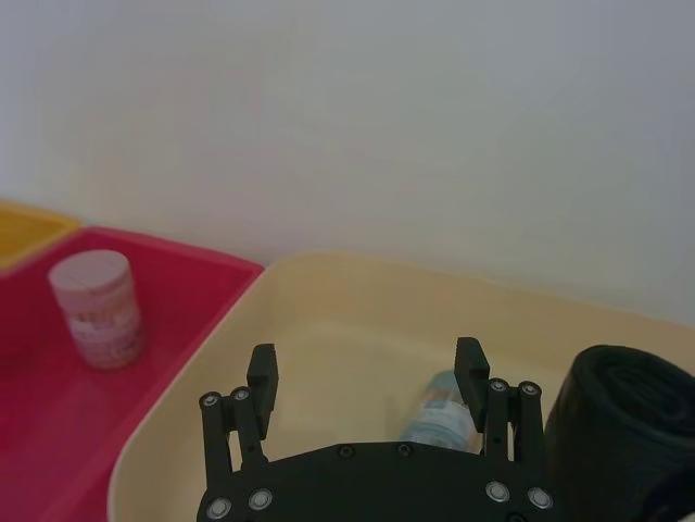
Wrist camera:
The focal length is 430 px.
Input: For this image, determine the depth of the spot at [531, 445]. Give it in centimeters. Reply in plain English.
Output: The depth of the spot at [531, 445] is 12.9 centimeters.
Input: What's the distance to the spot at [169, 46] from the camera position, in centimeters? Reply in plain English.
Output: The spot at [169, 46] is at a depth of 36.3 centimeters.
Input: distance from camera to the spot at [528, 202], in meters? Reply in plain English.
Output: Relative to the camera, the spot at [528, 202] sits at a depth of 0.350 meters.
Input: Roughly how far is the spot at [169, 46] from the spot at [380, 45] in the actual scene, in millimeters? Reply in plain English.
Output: As the crow flies, the spot at [169, 46] to the spot at [380, 45] is 185 millimeters.
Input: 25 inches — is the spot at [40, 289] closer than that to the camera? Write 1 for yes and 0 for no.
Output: 1
